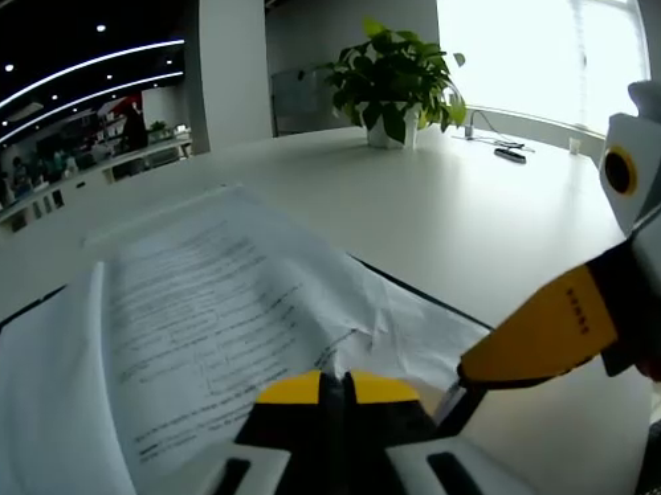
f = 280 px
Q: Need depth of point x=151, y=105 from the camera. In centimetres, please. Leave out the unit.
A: 483.9
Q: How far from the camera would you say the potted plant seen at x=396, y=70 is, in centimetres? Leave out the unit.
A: 52.8
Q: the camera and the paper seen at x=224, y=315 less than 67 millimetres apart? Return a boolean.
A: false
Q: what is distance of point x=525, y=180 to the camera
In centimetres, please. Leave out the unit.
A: 44.1
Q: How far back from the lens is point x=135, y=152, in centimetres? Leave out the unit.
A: 210.4
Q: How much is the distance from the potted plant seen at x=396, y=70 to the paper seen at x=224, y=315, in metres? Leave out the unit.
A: 0.614
